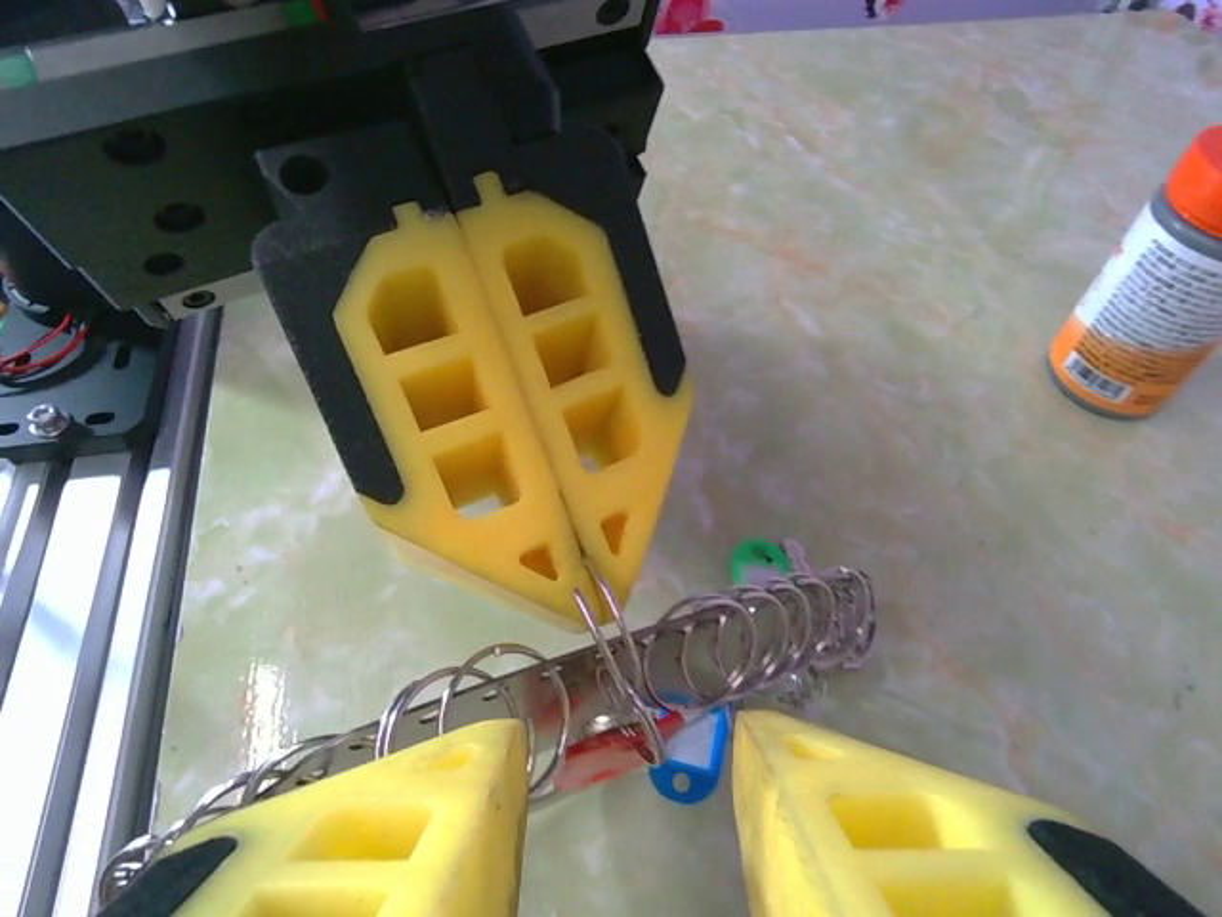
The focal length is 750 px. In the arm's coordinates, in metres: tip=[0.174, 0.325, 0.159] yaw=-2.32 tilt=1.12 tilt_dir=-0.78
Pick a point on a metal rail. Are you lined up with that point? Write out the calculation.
Metal rail: pixel (77, 554)
Where the gripper would land if it went straight down: below the picture
Offset right in the picture ≈ -0.191 m
Offset up in the picture ≈ 0.114 m
Picture right, in the arm's axes = (cos(yaw), sin(yaw)) = (cos(-2.32), sin(-2.32)) = (-0.681, -0.732)
Picture up, in the arm's axes = (-sin(yaw), cos(yaw)) = (0.732, -0.681)
Move = offset right * picture right + offset up * picture up = -0.191 * (-0.681, -0.732) + 0.114 * (0.732, -0.681) = (0.214, 0.062) m
New position = tip + move = (0.174, 0.325) + (0.214, 0.062) = (0.388, 0.387) m
Length of the move = sqrt(0.214^2 + 0.062^2) = 0.223 m
Lined up (within 0.02 m)? 0.223 >= 0.02, so no
